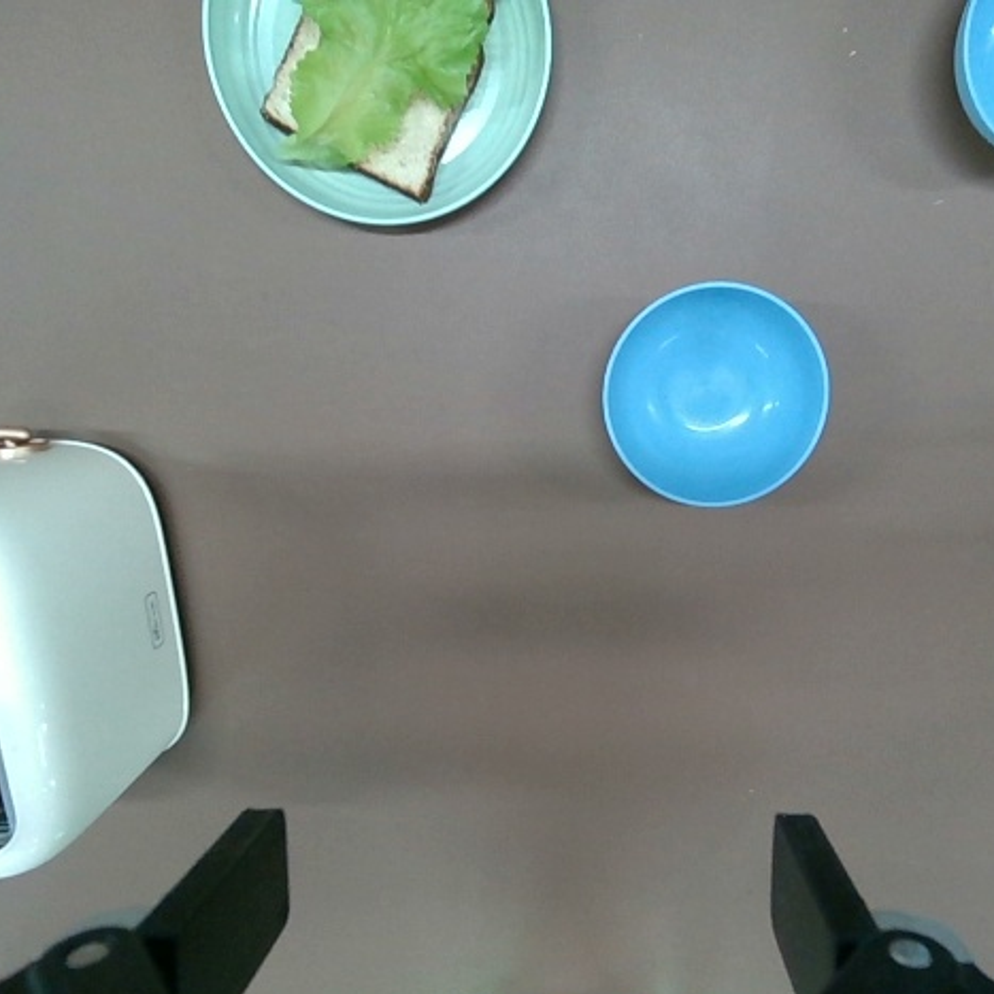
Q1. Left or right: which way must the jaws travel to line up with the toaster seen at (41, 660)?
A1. The toaster seen at (41, 660)? left.

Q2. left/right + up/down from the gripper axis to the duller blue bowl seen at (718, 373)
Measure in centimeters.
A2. It's 9.4 centimeters right and 12.3 centimeters up.

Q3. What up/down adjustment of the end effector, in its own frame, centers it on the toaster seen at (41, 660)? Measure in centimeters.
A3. Shift 3.5 centimeters down.

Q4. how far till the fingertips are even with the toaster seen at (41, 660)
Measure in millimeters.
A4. Approx. 261 millimeters.

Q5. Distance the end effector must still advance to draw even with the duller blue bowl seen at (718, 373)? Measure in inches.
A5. Roughly 14.7 inches.

